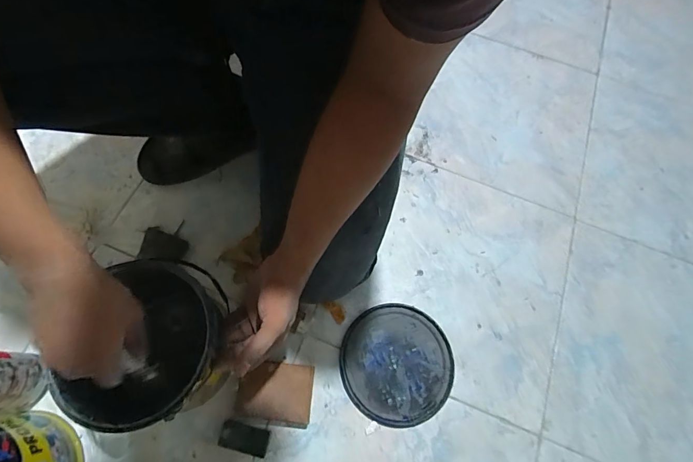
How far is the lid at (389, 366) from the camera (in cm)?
61.2
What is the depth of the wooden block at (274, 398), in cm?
57.4
